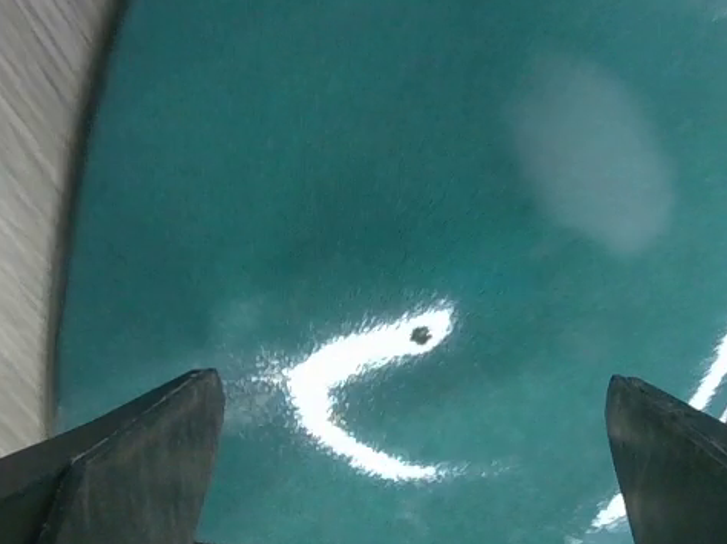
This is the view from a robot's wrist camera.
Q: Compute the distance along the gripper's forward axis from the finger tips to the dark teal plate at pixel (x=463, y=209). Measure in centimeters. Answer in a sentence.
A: It's 4.4 cm.
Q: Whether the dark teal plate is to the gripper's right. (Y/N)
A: Y.
